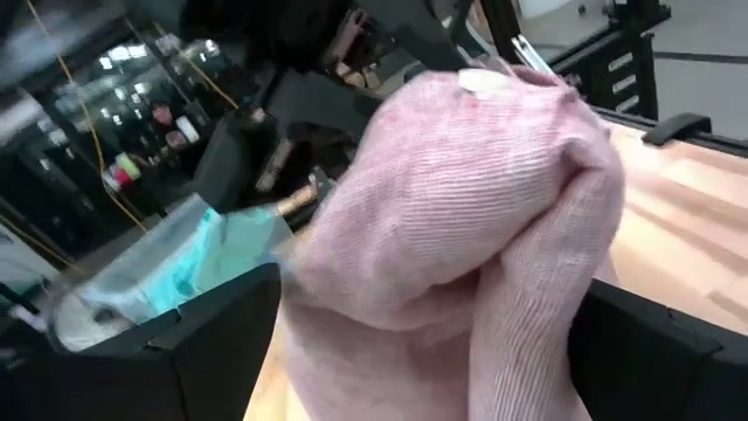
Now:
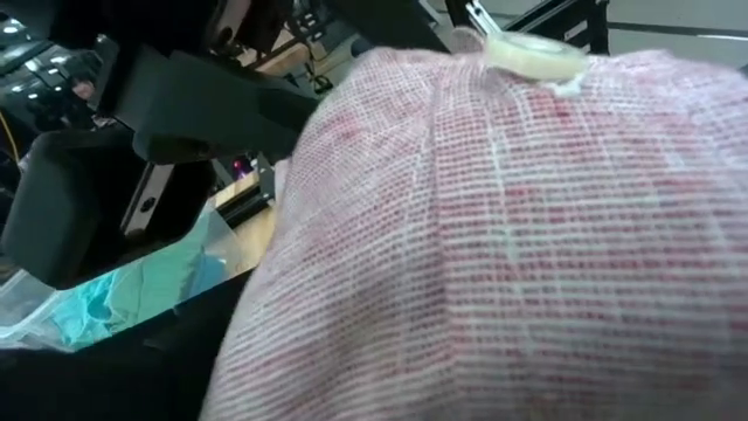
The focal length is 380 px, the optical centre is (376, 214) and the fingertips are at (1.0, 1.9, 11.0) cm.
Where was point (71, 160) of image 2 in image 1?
[241, 137]
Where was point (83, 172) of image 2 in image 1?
[246, 144]
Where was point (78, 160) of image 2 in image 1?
[244, 137]
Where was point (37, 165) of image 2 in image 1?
[224, 137]
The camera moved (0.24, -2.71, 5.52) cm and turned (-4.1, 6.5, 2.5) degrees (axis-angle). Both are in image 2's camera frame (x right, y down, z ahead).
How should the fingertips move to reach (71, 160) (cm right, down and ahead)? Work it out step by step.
Same point in image 1: (241, 137)
Lens distortion: small
Without the rotation = (241, 137) rotated by (4.1, -6.5, -2.5) degrees = (183, 111)
Parallax in x = 183 − 71 = 112 px
Pixels from centre = 183 − 376 = -193 px
Depth = (focal length × move right − pixels from centre × move ahead) / parallax = (380 × 0.24 − (-193) × 5.52) / 112 = (91.2 − (-1065.36)) / 112 = 1156.56 / 112 = 10.3 cm
Right of the camera ≈ -8.4 cm
Down from the camera ≈ -1.5 cm
From the fingertips = (right, down, depth) − fingertips = (-8.4, -1.5, 10.3) − (1.0, 1.9, 11.0) = (-9.4, -3.4, -0.7) cm
Between the fingers? no
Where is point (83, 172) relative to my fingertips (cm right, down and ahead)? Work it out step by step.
Same point in image 1: (246, 144)
Lens distortion: small
Without the rotation = (246, 144) rotated by (4.1, -6.5, -2.5) degrees = (189, 118)
Parallax in x = 189 − 83 = 106 px
Pixels from centre = 189 − 376 = -187 px
Depth = (focal length × move right − pixels from centre × move ahead) / parallax = (380 × 0.24 − (-187) × 5.52) / 106 = (91.2 − (-1032.24)) / 106 = 1123.44 / 106 = 10.6 cm
Right of the camera = (x − centre x) × depth / focal length = (83 − 376) × 10.6 / 380 = -8.2 cm
Down from the camera = (y − centre y) × depth / focal length = (172 − 214) × 10.6 / 380 = -1.2 cm
From the fingertips = (right, down, depth) − fingertips = (-8.2, -1.2, 10.6) − (1.0, 1.9, 11.0) = (-9.2, -3.1, -0.4) cm
Between the fingers? no
